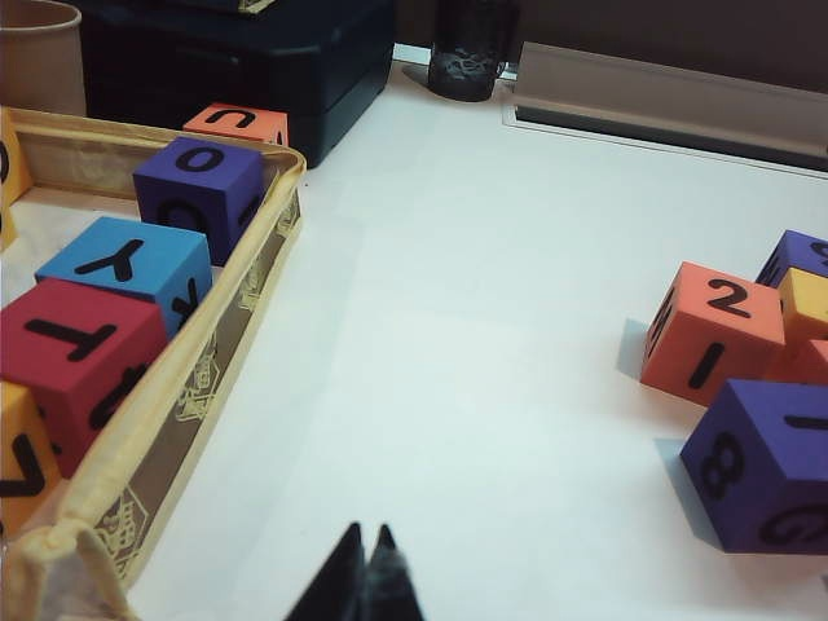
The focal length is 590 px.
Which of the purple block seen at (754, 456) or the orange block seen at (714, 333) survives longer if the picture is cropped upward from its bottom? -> the orange block
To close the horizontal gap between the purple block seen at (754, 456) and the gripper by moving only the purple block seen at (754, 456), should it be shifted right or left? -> left
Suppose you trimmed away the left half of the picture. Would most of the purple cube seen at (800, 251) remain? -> yes
